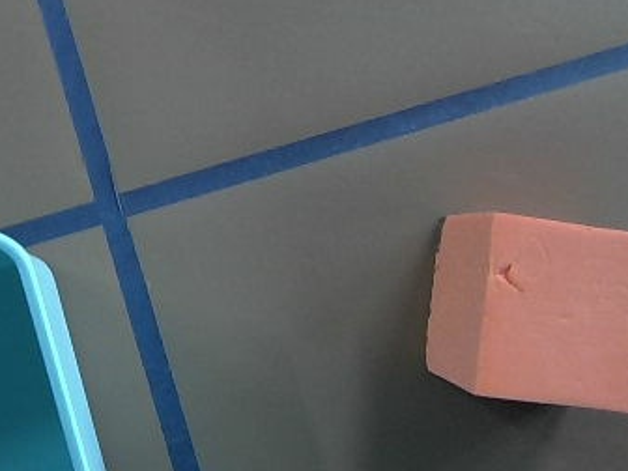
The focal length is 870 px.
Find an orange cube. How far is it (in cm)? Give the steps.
Pixel: (554, 311)
Edge pixels: (539, 402), (561, 221)
Span in pixels = √((561 - 539)² + (402 - 221)²) = 182 px
Actual span ≈ 6.0 cm
Depth = focal length × actual span / span in pixels = 870 × 6.0 / 182 = 28.7 cm
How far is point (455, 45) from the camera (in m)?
0.35
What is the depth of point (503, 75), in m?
0.35
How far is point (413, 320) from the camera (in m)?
0.34
